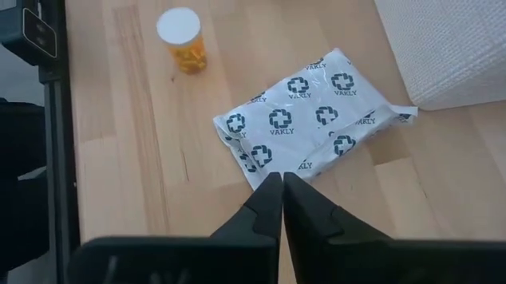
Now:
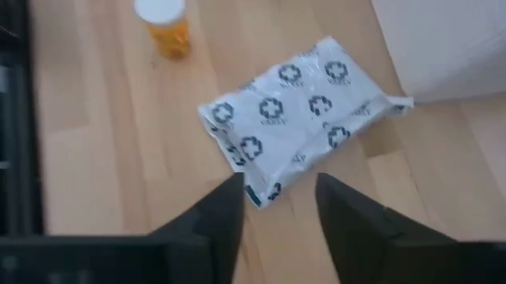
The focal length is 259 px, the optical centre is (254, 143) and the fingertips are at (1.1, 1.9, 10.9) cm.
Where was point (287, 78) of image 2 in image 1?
[296, 90]
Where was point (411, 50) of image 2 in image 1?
[415, 60]
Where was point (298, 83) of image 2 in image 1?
[305, 94]
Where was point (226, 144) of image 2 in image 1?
[239, 152]
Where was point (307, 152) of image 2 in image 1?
[314, 160]
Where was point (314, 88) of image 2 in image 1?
[320, 99]
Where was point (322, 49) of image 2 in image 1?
[329, 61]
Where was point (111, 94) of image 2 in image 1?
[135, 107]
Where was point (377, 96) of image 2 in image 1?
[382, 105]
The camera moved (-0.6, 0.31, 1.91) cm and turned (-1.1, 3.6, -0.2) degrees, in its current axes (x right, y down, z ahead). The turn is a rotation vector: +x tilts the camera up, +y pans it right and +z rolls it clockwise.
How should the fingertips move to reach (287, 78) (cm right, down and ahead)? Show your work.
Same point in image 1: (296, 90)
Lens distortion: small
Corrected for the turn = (296, 90) rotated by (1.1, -3.6, 0.2) degrees = (280, 85)
Parallax in x = 280 - 287 = -7 px, too small to triangulate
Estimated depth: about 26.2 cm
Right of the camera = (x - centre x) * depth / focal length = (287 - 254) * 26.2 / 259 = 3.3 cm
Down from the camera = (y - centre y) * depth / focal length = (78 - 143) * 26.2 / 259 = -6.6 cm
From the fingertips = (right, down, depth) - fingertips = (3.3, -6.6, 26.2) - (1.1, 1.9, 10.9) = (2.2, -8.5, 15.3) cm
Between the fingers? no
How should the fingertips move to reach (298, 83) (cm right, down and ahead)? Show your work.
Same point in image 1: (305, 94)
Lens distortion: small
Corrected for the turn = (305, 94) rotated by (1.1, -3.6, 0.2) degrees = (289, 90)
Parallax in x = 289 - 298 = -9 px, too small to triangulate
Estimated depth: about 25.9 cm
Right of the camera = (x - centre x) * depth / focal length = (298 - 254) * 25.9 / 259 = 4.4 cm
Down from the camera = (y - centre y) * depth / focal length = (83 - 143) * 25.9 / 259 = -6.0 cm
From the fingertips = (right, down, depth) - fingertips = (4.4, -6.0, 25.9) - (1.1, 1.9, 10.9) = (3.3, -7.9, 15.0) cm
Between the fingers? no
